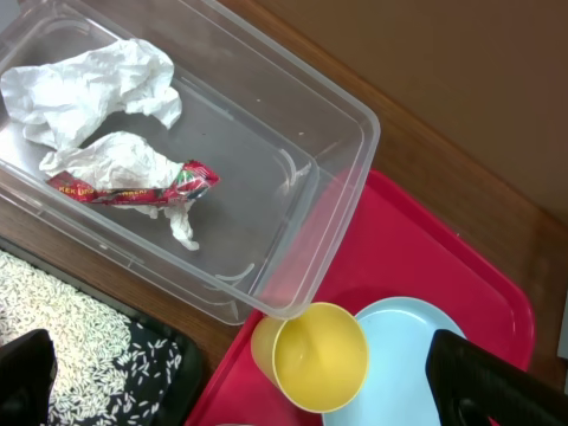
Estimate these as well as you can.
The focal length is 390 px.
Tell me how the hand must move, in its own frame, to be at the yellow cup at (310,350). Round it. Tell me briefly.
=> It's 2 inches right, 7 inches down and 7 inches forward.
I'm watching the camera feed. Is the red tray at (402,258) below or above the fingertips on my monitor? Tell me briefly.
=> The red tray at (402,258) appears above the fingertips in the photo.
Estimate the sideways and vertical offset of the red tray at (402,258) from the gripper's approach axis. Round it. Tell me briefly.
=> Move the gripper 7 inches right and 6 inches down.
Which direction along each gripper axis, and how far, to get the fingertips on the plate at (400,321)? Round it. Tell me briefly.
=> Shift 6 inches right, 8 inches down and 9 inches forward.
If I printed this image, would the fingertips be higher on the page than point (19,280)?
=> No.
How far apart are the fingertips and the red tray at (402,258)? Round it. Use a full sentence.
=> Measured at the fingertips, my distance to the red tray at (402,258) is 14 inches.
